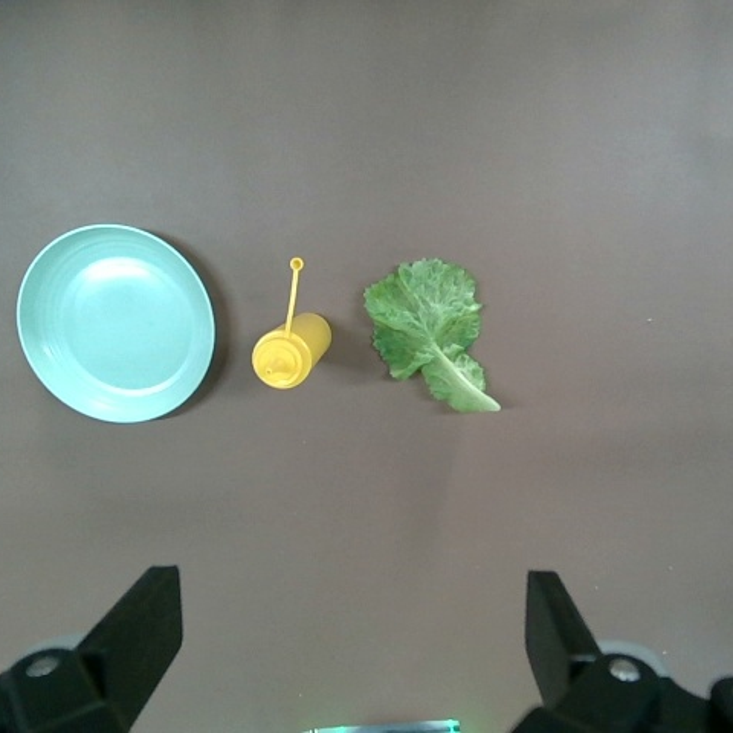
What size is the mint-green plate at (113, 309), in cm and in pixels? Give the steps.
Physical size ≈ 19.9 cm
Edges: (42, 250), (188, 396)
Size in pixels = √((188 − 42)² + (396 − 250)²) = 206 px
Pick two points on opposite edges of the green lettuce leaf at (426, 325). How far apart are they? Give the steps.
Physical size ≈ 14.0 cm
Edges: (415, 262), (440, 399)
Size in pixels = √((440 − 415)² + (399 − 262)²) = 139 px
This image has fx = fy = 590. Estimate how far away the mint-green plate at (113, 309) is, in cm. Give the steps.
Distance = focal length × physical size / size in pixels = 590 × 19.9 / 206 = 57.0 cm
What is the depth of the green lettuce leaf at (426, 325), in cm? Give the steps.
Distance = focal length × physical size / size in pixels = 590 × 14.0 / 139 = 59.4 cm
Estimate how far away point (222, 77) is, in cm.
56.4
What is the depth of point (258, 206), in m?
0.588
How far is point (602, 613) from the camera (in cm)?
67.1
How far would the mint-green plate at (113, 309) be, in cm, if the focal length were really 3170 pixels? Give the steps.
Distance = focal length × physical size / size in pixels = 3170 × 19.9 / 206 = 306.2 cm
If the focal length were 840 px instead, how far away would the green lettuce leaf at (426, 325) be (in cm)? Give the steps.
Distance = focal length × physical size / size in pixels = 840 × 14.0 / 139 = 84.6 cm
